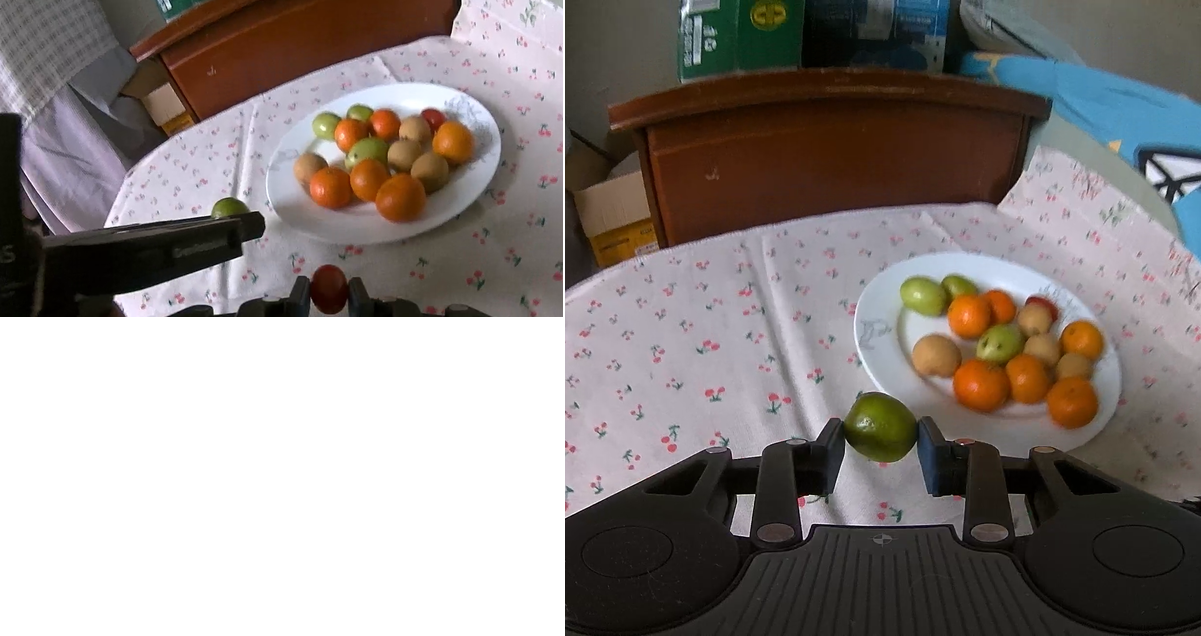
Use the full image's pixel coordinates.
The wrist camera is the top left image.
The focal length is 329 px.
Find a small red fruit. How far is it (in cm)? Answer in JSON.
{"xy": [329, 289], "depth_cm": 13.3}
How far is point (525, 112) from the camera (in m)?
0.257
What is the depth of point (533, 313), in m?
0.146
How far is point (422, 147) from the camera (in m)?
0.255
